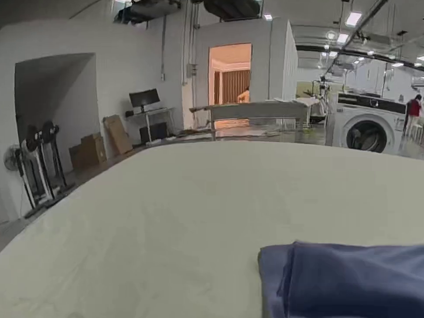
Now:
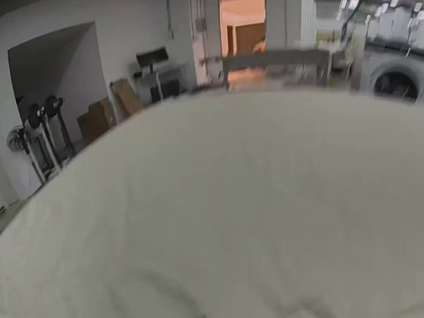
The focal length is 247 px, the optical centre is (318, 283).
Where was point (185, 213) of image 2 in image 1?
[191, 231]
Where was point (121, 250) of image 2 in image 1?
[140, 253]
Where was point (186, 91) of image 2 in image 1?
[173, 135]
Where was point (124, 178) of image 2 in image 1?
[134, 204]
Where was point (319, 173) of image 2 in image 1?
[293, 207]
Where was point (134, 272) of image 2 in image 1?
[152, 268]
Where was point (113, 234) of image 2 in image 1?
[131, 243]
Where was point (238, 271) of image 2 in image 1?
[234, 267]
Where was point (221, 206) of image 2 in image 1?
[220, 228]
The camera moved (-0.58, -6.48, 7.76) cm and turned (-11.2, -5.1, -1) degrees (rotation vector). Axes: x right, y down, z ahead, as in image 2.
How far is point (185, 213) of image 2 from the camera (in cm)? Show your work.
Same point in image 1: (191, 231)
Lens distortion: too large to triangulate
Estimated depth ≈ 24.5 cm
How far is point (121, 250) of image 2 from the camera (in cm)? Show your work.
Same point in image 1: (140, 253)
Lens distortion: too large to triangulate
Estimated depth ≈ 21.0 cm
